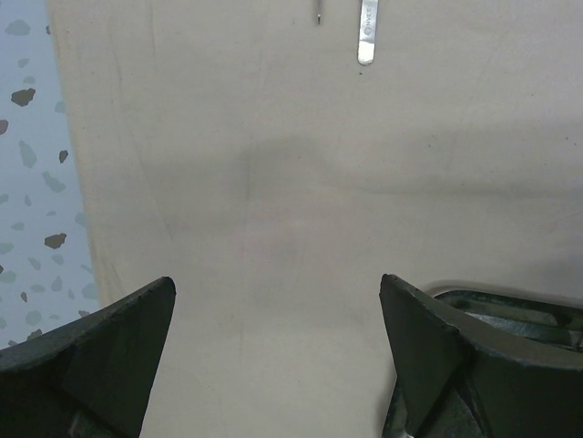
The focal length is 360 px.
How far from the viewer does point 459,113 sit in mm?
242

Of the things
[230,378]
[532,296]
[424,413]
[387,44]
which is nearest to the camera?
[424,413]

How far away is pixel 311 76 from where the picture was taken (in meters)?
0.241

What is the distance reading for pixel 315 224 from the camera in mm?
264

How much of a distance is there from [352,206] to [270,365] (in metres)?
0.147

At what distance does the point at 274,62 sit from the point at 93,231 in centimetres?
18.6

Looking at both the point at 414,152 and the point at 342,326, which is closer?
the point at 414,152

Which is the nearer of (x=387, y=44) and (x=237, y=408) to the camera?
(x=387, y=44)

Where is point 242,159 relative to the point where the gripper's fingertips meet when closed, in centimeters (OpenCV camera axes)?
(-3.1, -6.9, 10.8)

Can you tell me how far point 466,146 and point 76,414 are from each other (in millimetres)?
256

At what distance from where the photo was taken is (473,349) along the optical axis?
7.5 centimetres

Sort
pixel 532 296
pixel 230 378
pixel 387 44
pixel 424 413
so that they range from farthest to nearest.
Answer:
pixel 230 378, pixel 532 296, pixel 387 44, pixel 424 413

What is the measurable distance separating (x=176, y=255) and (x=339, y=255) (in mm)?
126

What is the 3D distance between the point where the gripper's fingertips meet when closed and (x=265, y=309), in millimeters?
142

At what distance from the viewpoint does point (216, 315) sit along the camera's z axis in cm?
28.4

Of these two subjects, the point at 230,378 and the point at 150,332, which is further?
the point at 230,378

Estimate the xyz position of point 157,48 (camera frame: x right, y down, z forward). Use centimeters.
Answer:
(-9.6, -11.9, 24.1)

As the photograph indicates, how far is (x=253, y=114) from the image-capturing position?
249mm

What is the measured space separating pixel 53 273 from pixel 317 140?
0.235 m

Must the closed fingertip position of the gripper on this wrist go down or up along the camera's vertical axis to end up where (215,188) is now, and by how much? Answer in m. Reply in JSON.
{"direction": "up", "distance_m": 0.049}

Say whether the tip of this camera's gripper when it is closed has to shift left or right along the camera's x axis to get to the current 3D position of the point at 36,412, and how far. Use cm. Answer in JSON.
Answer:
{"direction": "left", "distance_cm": 4.2}

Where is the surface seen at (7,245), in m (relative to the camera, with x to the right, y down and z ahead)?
(-0.230, 0.018, 0.279)

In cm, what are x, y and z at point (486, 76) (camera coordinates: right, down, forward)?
(12.7, -9.8, 23.5)

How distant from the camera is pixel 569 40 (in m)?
0.228

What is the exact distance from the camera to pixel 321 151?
0.252 meters

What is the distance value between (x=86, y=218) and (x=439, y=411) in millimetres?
273

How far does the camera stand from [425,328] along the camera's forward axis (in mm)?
99
